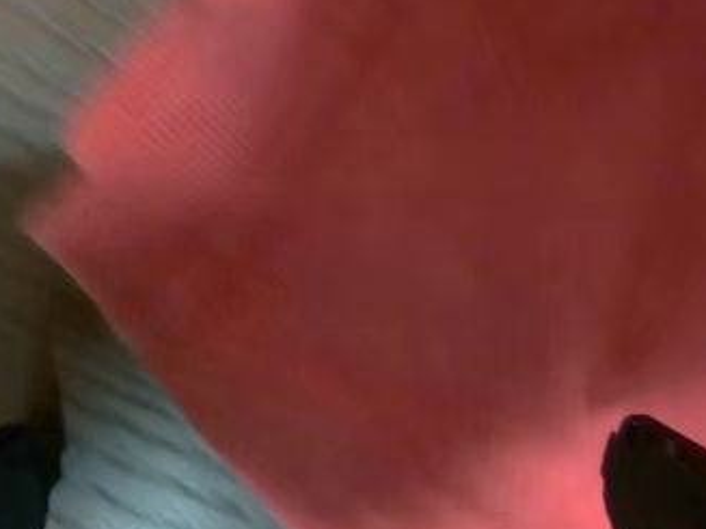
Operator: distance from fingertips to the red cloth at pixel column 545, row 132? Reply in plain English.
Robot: The distance separating the red cloth at pixel column 545, row 132 from the fingertips is 5.5 cm.
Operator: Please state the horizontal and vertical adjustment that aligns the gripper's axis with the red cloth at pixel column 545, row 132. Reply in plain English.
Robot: To line the gripper up with the red cloth at pixel column 545, row 132 in its own frame, it should move 3.2 cm right and 3.8 cm up.
